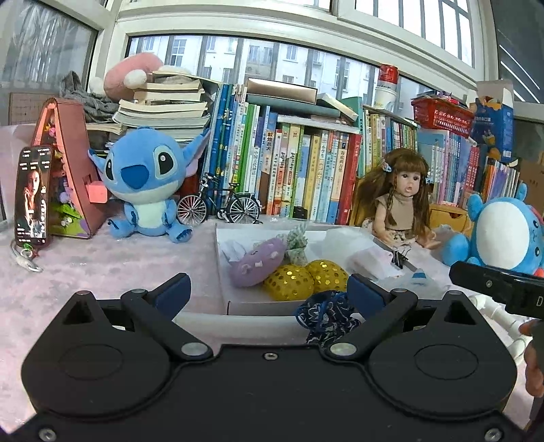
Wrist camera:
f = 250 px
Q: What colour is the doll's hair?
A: Brown
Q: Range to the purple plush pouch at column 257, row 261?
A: 287 mm
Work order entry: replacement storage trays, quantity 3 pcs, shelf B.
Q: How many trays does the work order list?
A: The work order lists 3 pcs.
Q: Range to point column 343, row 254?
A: 388 mm
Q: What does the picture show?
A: A black gripper is in front of a cluttered table with a white tray of soft items, rows of books, plush toys and a doll, with large windows behind.
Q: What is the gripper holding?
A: A dark patterned cloth item
